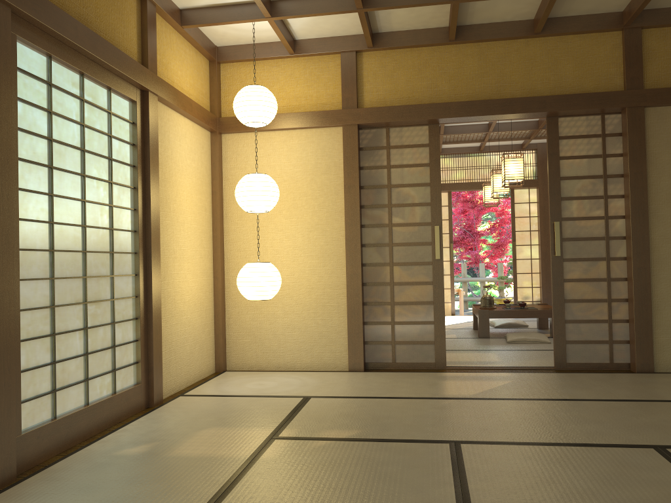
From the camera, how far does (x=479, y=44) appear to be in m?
5.14

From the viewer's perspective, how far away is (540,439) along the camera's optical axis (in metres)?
3.09

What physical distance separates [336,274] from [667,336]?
2.84m

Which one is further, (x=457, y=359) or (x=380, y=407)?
(x=457, y=359)

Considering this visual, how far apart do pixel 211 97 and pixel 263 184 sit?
1362 mm

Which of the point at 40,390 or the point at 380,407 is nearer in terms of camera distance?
the point at 40,390

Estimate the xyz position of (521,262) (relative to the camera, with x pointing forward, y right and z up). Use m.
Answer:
(10.31, 3.30, -0.20)

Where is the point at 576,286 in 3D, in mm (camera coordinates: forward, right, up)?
(5098, 2113, -308)

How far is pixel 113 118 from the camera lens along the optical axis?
148 inches

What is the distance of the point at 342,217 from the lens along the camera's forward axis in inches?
209

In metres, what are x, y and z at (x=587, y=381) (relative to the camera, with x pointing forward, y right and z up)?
(4.52, 1.96, -1.01)

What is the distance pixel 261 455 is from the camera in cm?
294

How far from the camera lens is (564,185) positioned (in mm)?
5132

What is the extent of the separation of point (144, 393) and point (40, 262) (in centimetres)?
137

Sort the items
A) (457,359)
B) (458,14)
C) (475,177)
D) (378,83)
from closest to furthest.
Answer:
(458,14)
(378,83)
(457,359)
(475,177)

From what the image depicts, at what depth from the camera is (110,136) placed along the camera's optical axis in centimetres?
372

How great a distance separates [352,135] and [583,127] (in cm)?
204

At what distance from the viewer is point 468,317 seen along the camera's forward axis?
9.95 meters

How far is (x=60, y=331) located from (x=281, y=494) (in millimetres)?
1581

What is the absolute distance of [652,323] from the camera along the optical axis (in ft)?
15.8

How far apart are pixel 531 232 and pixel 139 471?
29.0 feet

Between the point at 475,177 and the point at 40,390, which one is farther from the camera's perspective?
the point at 475,177

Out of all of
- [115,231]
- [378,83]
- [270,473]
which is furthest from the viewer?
[378,83]
